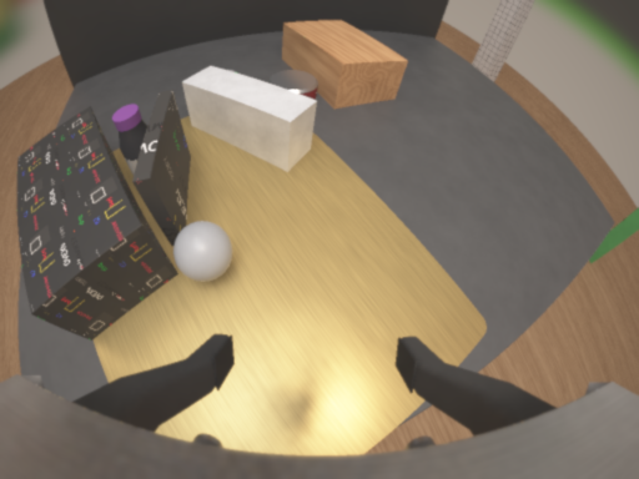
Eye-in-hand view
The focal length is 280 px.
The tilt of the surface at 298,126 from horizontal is 90°.
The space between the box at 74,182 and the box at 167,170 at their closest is 1.0 centimeters.
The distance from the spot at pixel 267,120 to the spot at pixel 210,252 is 16.9 centimeters.
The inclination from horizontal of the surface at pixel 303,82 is 1°.
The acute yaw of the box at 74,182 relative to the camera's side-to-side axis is 47°.
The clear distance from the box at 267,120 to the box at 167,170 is 5.1 centimeters.
